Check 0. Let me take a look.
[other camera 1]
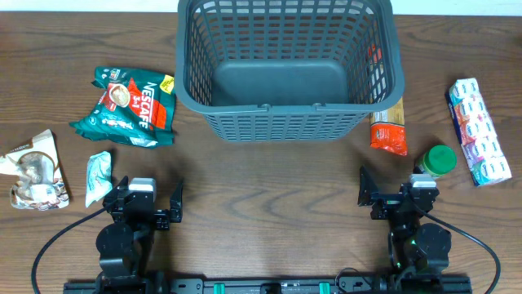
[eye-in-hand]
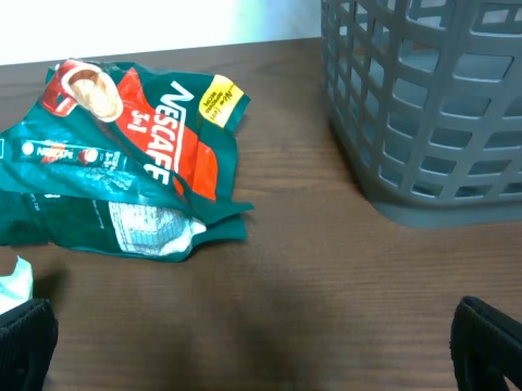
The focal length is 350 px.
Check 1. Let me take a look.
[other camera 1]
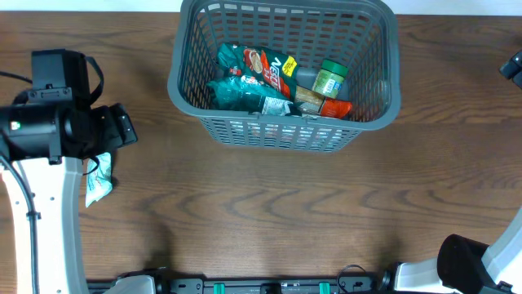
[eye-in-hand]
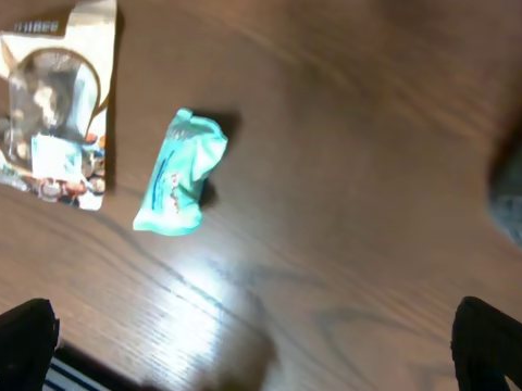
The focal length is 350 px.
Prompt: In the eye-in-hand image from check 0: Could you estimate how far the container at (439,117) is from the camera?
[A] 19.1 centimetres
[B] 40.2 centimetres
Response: [A] 19.1 centimetres

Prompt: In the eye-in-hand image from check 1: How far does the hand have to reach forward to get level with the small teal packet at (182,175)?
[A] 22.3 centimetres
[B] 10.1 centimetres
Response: [A] 22.3 centimetres

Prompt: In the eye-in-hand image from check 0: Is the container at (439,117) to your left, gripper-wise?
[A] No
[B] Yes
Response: [A] No

